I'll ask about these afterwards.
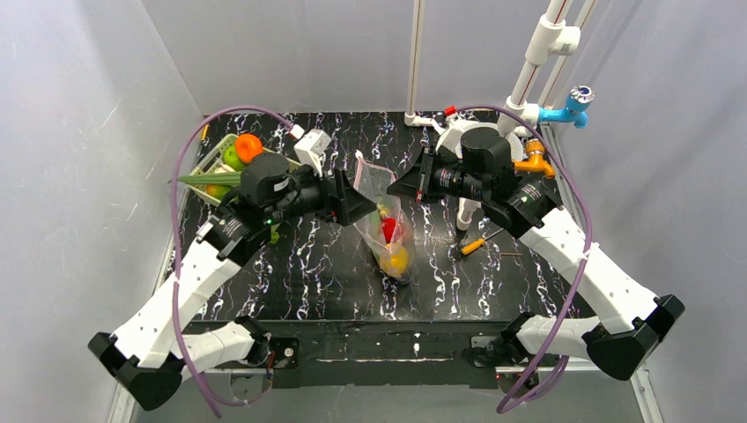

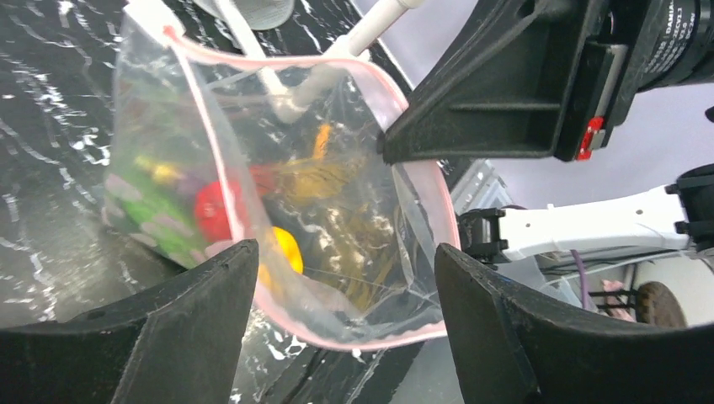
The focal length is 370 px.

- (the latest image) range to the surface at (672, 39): 6.1 inches
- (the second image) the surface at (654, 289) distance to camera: 55.3 inches
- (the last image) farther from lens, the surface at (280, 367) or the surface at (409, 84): The surface at (409, 84)
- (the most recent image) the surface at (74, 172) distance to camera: 14.7 inches
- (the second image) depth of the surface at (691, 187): 15.4 inches
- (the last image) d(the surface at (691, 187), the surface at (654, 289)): 53.1 inches
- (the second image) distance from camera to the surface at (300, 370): 17.7 inches
